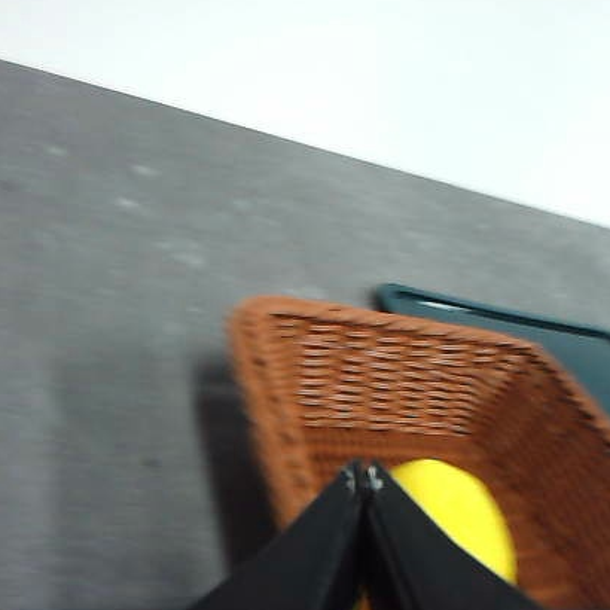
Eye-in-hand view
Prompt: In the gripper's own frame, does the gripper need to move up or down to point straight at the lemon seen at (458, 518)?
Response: For pointing at the lemon seen at (458, 518), the required vertical shift in gripper coordinates is down.

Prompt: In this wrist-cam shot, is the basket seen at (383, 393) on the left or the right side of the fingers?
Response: The basket seen at (383, 393)? right.

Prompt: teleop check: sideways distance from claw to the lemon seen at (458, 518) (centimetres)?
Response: Probably 3.3 centimetres right.

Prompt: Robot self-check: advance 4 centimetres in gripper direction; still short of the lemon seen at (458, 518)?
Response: Yes.

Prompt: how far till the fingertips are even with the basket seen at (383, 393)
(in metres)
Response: The basket seen at (383, 393): 0.209 metres.

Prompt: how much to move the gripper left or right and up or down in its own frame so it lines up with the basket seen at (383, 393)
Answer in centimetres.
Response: Move the gripper 1.0 centimetres right and 7.5 centimetres down.

